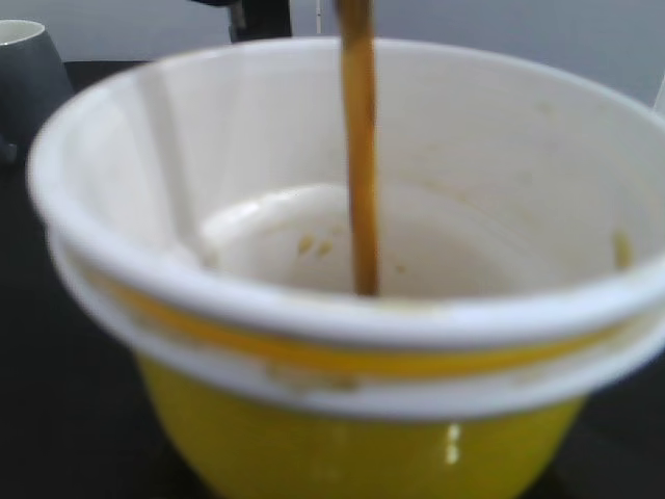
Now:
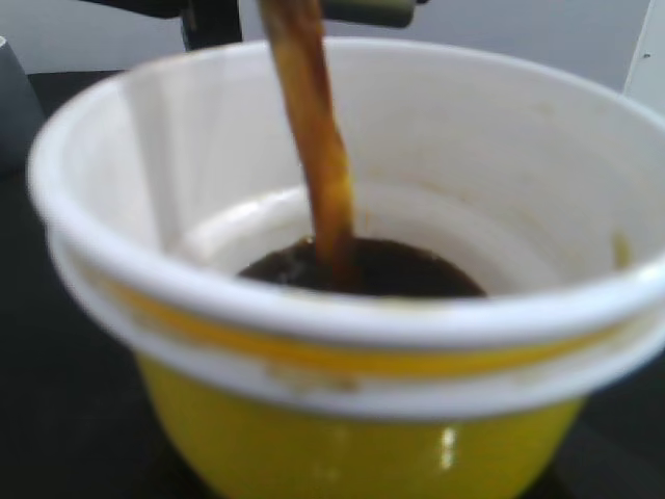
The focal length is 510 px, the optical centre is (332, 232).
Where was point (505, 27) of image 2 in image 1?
[539, 27]
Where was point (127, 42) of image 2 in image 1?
[158, 32]
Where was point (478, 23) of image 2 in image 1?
[511, 22]
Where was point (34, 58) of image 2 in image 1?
[67, 46]
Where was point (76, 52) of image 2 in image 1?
[108, 41]
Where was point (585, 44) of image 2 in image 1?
[620, 46]
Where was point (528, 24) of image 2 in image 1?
[562, 24]
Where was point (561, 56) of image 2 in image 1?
[595, 58]
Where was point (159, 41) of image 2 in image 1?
[190, 32]
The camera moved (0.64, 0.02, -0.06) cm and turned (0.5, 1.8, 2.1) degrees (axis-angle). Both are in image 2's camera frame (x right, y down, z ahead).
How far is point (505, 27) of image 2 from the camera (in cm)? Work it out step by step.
Same point in image 1: (539, 27)
Lens distortion: small
Corrected for the turn = (539, 27) rotated by (-0.5, -1.8, -2.1) degrees = (512, 28)
Parallax in x = 512 − 505 = 7 px, too small to triangulate
Depth by eye ≈ 52.8 cm
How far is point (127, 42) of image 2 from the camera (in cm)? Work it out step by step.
Same point in image 1: (158, 32)
Lens distortion: small
Corrected for the turn = (158, 32) rotated by (-0.5, -1.8, -2.1) degrees = (133, 42)
Parallax in x = 133 − 127 = 6 px, too small to triangulate
Depth by eye ≈ 55.0 cm
